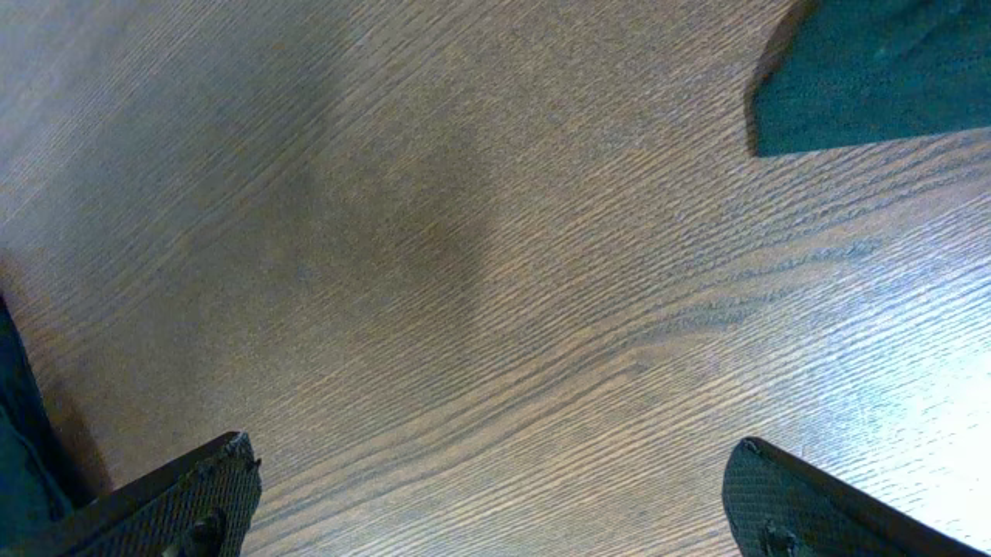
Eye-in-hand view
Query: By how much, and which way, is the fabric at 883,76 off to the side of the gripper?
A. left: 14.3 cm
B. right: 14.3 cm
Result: B
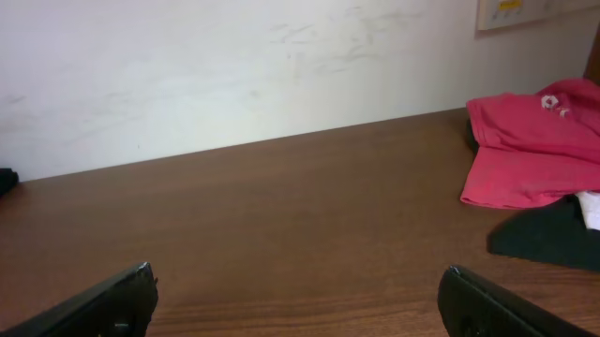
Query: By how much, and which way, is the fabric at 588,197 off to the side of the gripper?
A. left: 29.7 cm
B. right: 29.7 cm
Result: B
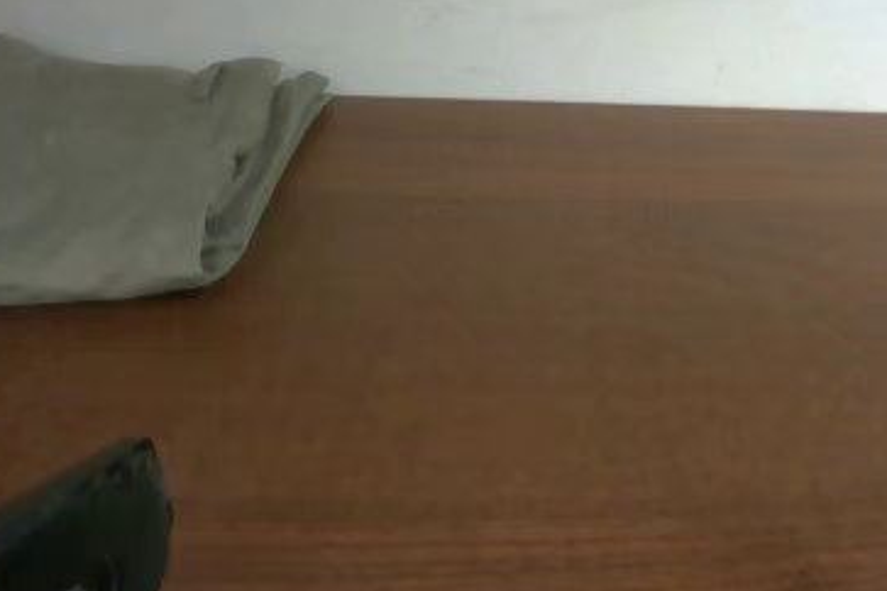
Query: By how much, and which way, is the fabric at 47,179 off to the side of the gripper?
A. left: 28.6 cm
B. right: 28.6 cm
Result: A
